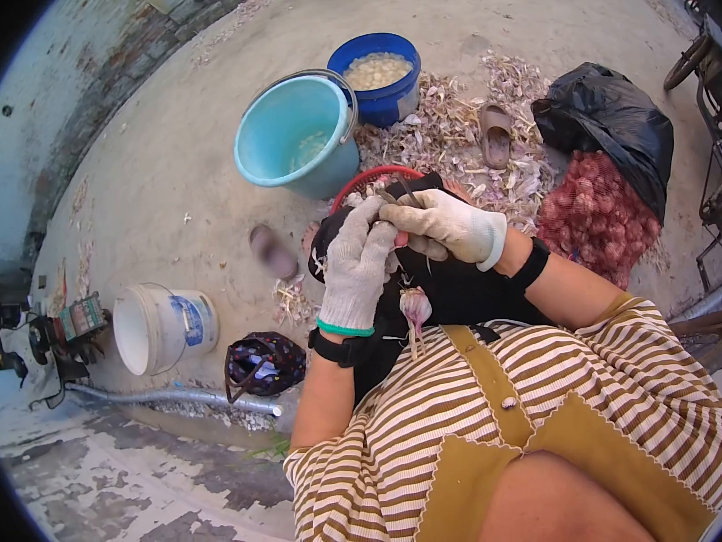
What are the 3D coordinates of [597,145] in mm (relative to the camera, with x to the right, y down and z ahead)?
(599, -331, 463)

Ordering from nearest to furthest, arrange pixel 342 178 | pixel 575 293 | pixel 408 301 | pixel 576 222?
pixel 575 293, pixel 408 301, pixel 576 222, pixel 342 178

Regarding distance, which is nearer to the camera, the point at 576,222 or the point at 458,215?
the point at 458,215

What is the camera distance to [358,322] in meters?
0.290

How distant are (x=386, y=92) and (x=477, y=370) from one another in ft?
2.153

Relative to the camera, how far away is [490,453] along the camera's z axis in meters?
0.146

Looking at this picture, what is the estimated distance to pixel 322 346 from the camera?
29.9cm

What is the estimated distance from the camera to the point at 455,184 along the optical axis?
0.754 meters

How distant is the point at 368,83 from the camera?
68.8cm

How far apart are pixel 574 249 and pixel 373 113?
725 mm

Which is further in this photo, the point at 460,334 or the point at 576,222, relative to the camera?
the point at 576,222

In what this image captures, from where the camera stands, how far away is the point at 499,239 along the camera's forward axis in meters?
0.252

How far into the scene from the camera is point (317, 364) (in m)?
0.299

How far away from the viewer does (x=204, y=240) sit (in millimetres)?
1014

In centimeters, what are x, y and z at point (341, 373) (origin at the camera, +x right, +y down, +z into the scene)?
(-2.3, 11.4, 29.5)

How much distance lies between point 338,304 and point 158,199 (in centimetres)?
133.9

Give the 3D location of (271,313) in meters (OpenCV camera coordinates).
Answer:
(-0.309, 0.144, 0.919)

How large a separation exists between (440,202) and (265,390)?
2.471 feet

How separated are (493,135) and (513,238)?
65.3 centimetres

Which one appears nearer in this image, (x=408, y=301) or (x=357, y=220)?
(x=357, y=220)

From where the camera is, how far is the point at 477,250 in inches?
10.82

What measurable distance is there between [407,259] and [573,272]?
0.248 metres

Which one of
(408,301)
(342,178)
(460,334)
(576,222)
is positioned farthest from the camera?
(342,178)
